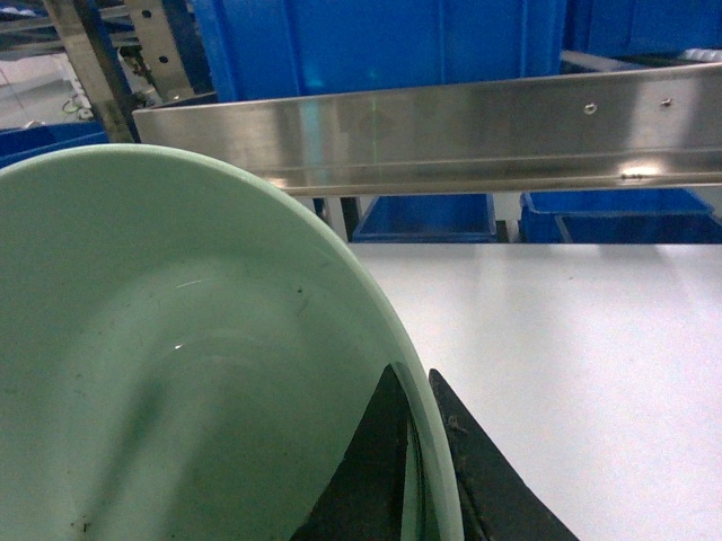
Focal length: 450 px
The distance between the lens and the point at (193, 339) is 118 mm.
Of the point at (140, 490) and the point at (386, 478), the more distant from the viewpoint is the point at (140, 490).
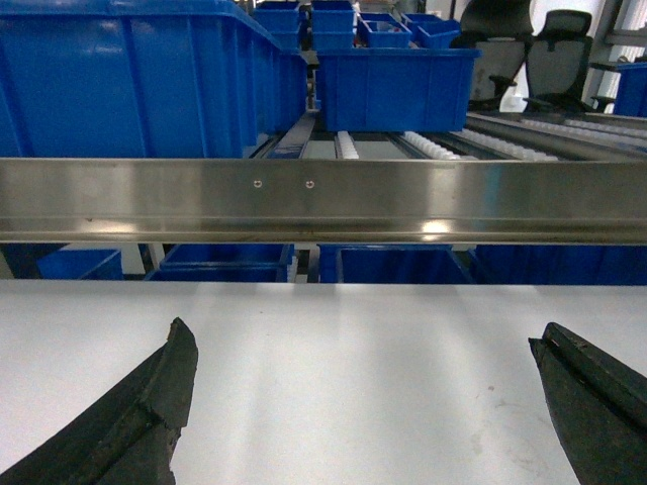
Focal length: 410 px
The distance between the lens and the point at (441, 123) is 937 mm.
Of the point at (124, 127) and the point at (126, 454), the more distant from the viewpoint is the point at (124, 127).
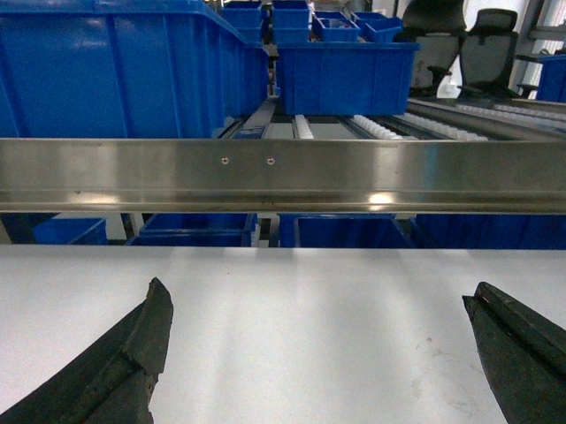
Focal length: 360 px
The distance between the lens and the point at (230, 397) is 342 mm.
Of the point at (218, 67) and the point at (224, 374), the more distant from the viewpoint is the point at (218, 67).
